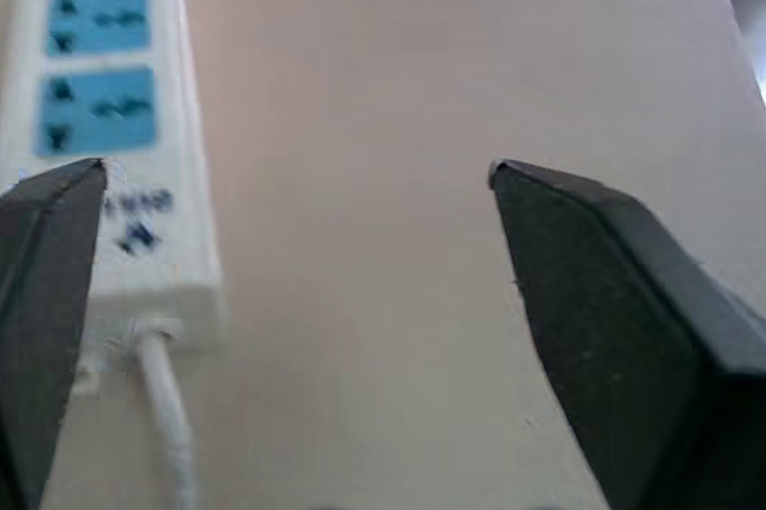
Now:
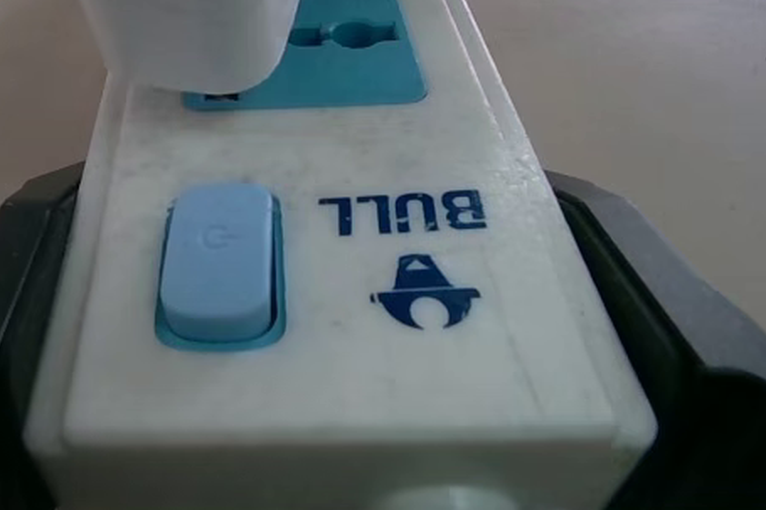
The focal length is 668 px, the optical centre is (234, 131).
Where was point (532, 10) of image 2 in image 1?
[568, 77]
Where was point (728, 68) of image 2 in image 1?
[684, 146]
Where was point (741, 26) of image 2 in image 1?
[715, 120]
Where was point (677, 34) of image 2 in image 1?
[663, 116]
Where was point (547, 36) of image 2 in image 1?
[569, 97]
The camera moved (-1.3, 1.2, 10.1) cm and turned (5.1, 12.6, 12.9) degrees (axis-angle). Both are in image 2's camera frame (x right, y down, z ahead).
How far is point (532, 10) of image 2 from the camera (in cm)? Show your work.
In image 1: (568, 77)
Lens distortion: small
Corrected for the turn = (568, 77) rotated by (-5.1, -12.6, -12.9) degrees = (388, 87)
Parallax in x = 388 - 532 = -144 px
Pixels from centre = 388 - 234 = 154 px
Depth = (focal length * move right - pixels from centre * move ahead) / parallax = (668 * (-1.3) - 154 * 10.1) / (-144) = (-868.4 - 1555.4) / (-144) = -2423.8 / (-144) = 16.8 cm
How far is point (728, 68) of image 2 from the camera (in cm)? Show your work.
In image 1: (684, 146)
Lens distortion: too large to triangulate
Estimated depth ≈ 15.2 cm
